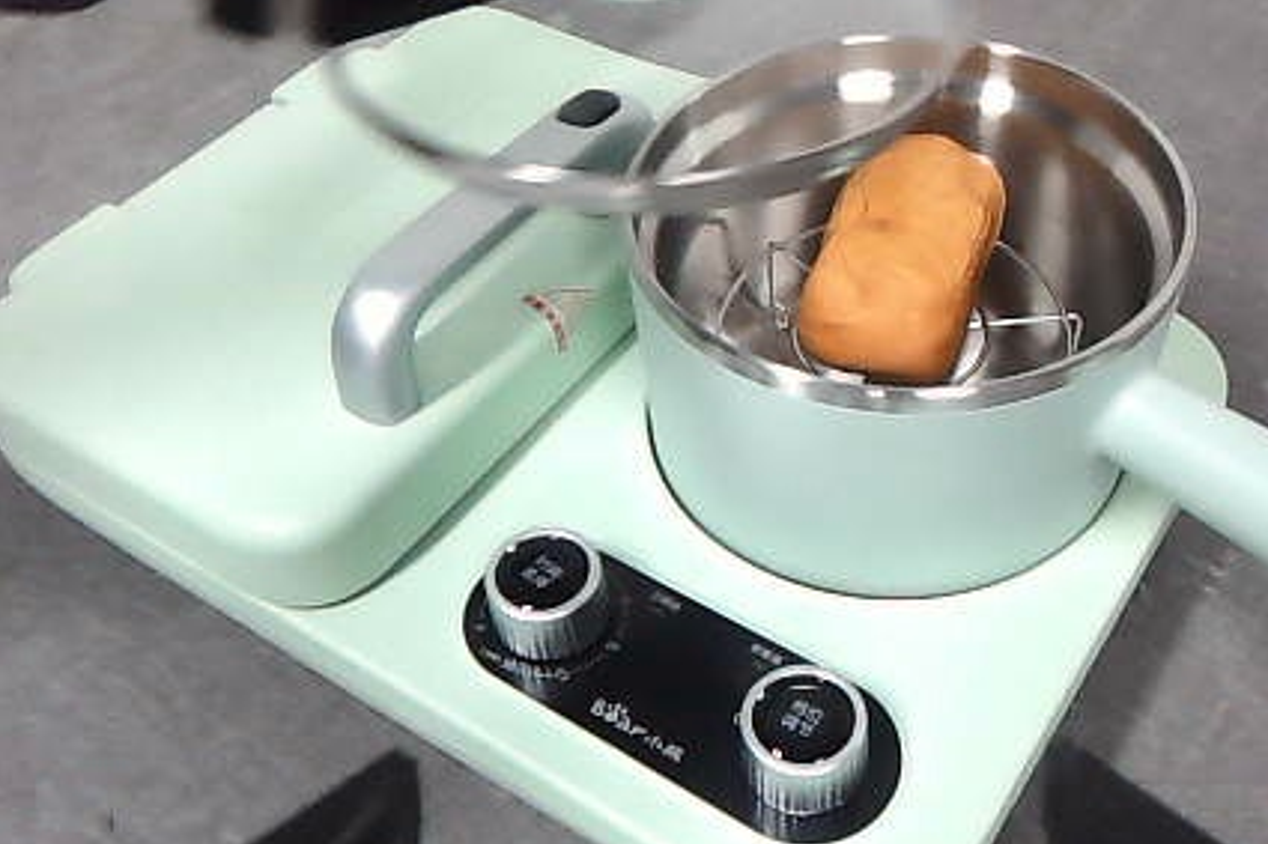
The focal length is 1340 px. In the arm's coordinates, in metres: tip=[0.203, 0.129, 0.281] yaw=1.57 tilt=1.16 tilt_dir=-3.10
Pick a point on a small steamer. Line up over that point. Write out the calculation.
Small steamer: pixel (914, 445)
Where the gripper would land: below the image
Error right in the image ~ 0.035 m
Error up in the image ~ 0.177 m
Image right, in the arm's axes = (cos(yaw), sin(yaw)) = (cos(1.57), sin(1.57)) = (0.001, 1.000)
Image up, in the arm's axes = (-sin(yaw), cos(yaw)) = (-1.000, 0.001)
Move = error right * image right + error up * image up = 0.035 * (0.001, 1.000) + 0.177 * (-1.000, 0.001) = (-0.177, 0.035) m
Target = tip + move = (0.203, 0.129) + (-0.177, 0.035) = (0.026, 0.164) m
Length of the move = sqrt((-0.177)**2 + 0.035**2) = 0.180 m
Already lined up (within 0.02 m)? 0.180 >= 0.02, so no
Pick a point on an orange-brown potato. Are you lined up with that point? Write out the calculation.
Orange-brown potato: pixel (896, 260)
Where the gripper would land: below the image
Error right in the image ~ 0.035 m
Error up in the image ~ 0.231 m
Image right, in the arm's axes = (cos(yaw), sin(yaw)) = (cos(1.57), sin(1.57)) = (0.001, 1.000)
Image up, in the arm's axes = (-sin(yaw), cos(yaw)) = (-1.000, 0.001)
Move = error right * image right + error up * image up = 0.035 * (0.001, 1.000) + 0.231 * (-1.000, 0.001) = (-0.231, 0.035) m
Target = tip + move = (0.203, 0.129) + (-0.231, 0.035) = (-0.028, 0.164) m
Length of the move = sqrt((-0.231)**2 + 0.035**2) = 0.234 m
Lined up (within 0.02 m)? 0.234 >= 0.02, so no
